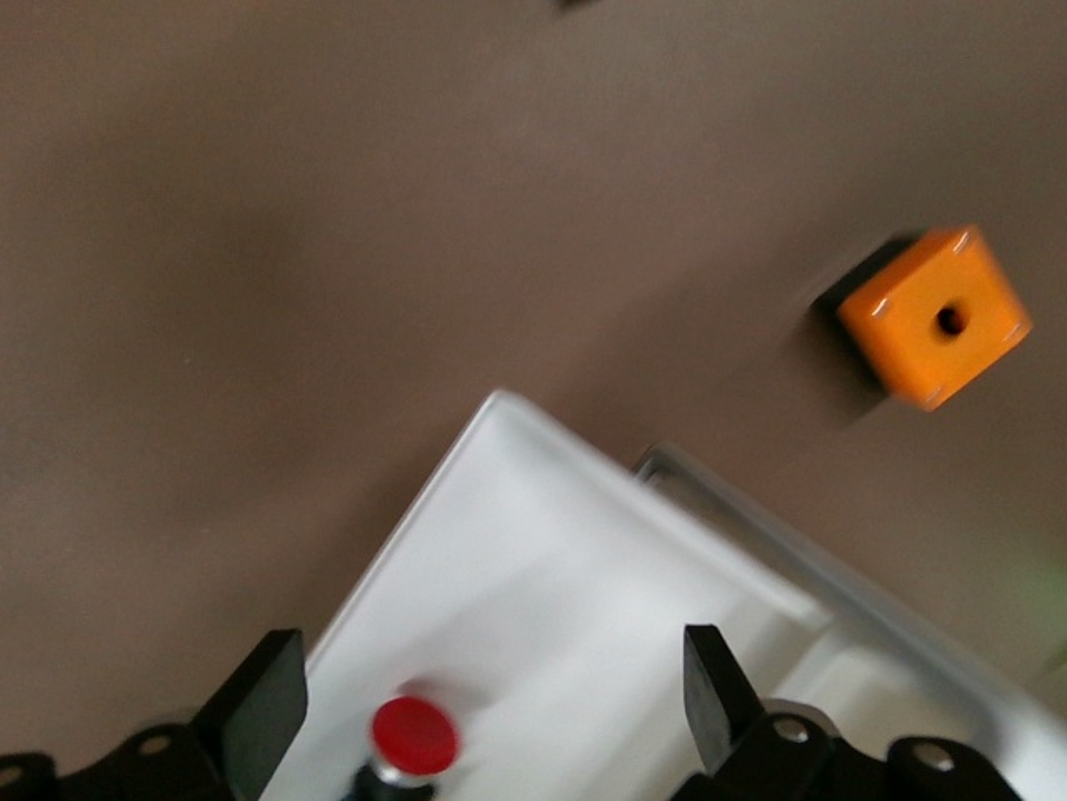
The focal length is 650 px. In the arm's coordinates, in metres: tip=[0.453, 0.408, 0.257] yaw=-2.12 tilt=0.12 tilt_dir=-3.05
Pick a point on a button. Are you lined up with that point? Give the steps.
Button: at (414, 735)
Going straight down, the gripper lands at: (489, 493)
Gap right in the image ≈ -0.034 m
Gap up in the image ≈ -0.098 m
Image right, in the arm's axes = (cos(yaw), sin(yaw)) = (cos(-2.12), sin(-2.12)) = (-0.522, -0.853)
Image up, in the arm's axes = (-sin(yaw), cos(yaw)) = (0.853, -0.522)
Move = gap right × image right + gap up × image up = -0.034 × (-0.522, -0.853) + (-0.098) × (0.853, -0.522) = (-0.066, 0.080) m
Goal = tip + move = (0.453, 0.408) + (-0.066, 0.080) = (0.387, 0.488) m
Distance to move = √((-0.066)² + 0.080²) = 0.104 m
Lined up (within 0.02 m)? 0.104 ≥ 0.02, so no
